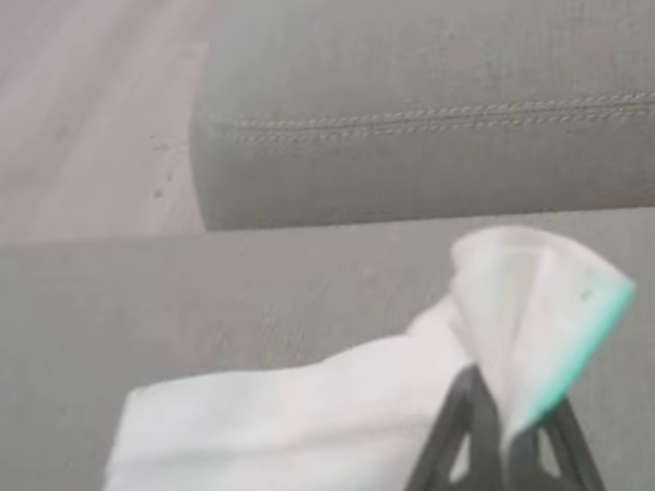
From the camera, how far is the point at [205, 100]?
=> 482 millimeters.
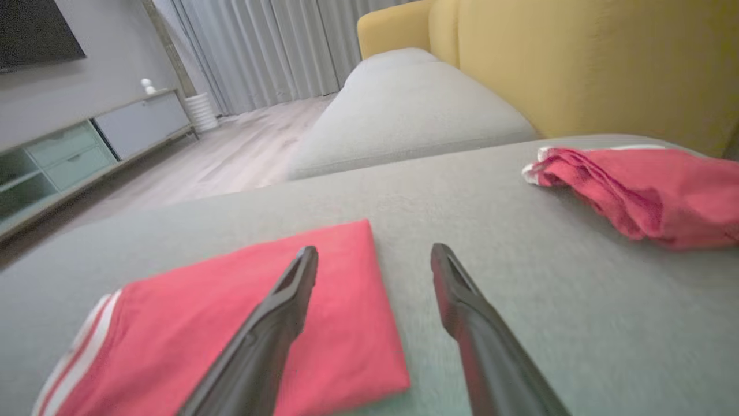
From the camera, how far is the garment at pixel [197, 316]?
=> 184 millimeters.
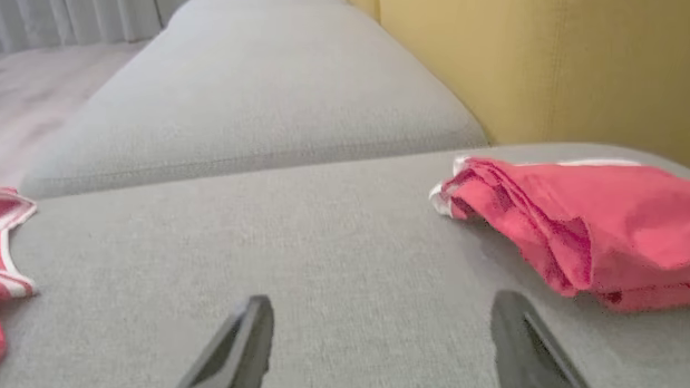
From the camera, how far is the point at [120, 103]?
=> 754 millimeters.
